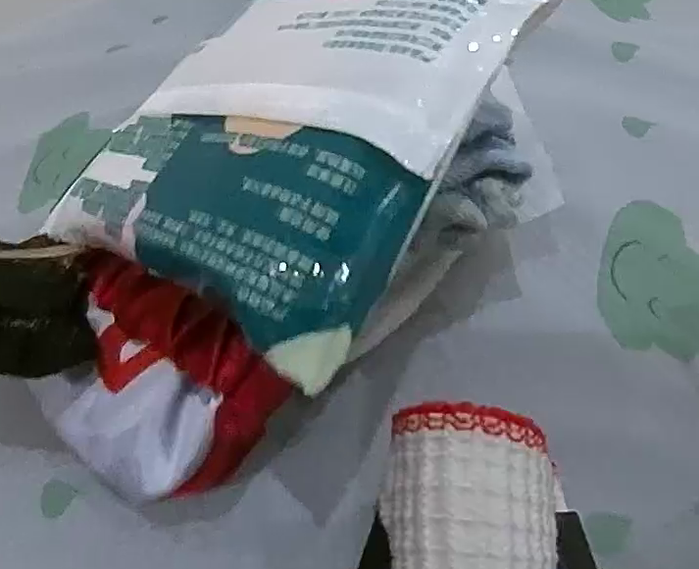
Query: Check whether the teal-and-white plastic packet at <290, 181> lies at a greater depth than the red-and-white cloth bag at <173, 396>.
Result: no
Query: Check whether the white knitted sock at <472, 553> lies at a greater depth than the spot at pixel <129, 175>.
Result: no
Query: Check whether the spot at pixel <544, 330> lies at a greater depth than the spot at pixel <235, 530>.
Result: yes
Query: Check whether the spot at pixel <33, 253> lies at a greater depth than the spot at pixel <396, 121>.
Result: yes
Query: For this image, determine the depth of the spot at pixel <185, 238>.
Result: 11 centimeters
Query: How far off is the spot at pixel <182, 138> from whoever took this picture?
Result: 13 centimeters
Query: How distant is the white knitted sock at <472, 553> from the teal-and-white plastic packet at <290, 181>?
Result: 7 centimeters
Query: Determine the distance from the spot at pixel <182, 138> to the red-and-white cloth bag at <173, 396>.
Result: 6 centimeters
